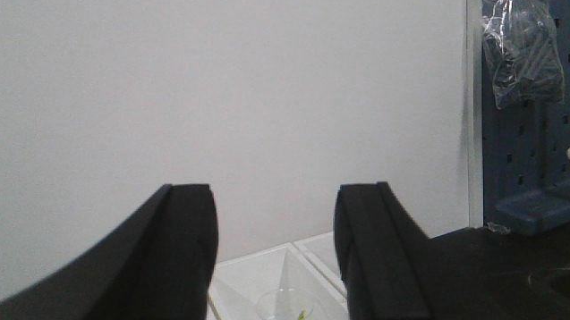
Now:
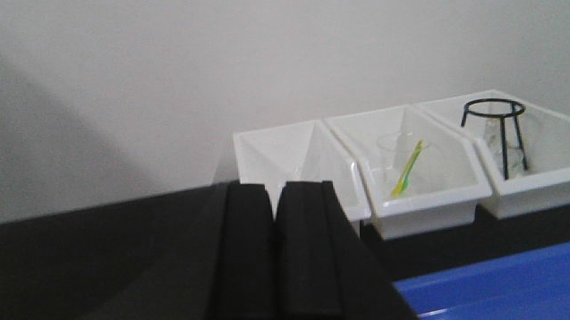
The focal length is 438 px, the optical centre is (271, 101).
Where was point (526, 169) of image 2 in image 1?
hidden
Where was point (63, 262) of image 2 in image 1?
out of view
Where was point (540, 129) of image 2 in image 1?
hidden
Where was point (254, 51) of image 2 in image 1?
[113, 190]
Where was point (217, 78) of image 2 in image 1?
[65, 225]
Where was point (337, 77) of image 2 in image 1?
hidden
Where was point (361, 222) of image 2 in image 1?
out of view
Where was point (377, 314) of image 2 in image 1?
on the gripper
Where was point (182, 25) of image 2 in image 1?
[21, 166]
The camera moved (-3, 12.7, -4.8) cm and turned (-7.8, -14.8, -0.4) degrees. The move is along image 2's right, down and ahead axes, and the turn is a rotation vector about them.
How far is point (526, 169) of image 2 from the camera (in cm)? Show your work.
Same point in image 1: hidden, so can't triangulate
Estimated depth ≈ 68.6 cm
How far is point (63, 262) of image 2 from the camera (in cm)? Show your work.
Same point in image 1: out of view, so can't triangulate
Estimated depth ≈ 64.1 cm
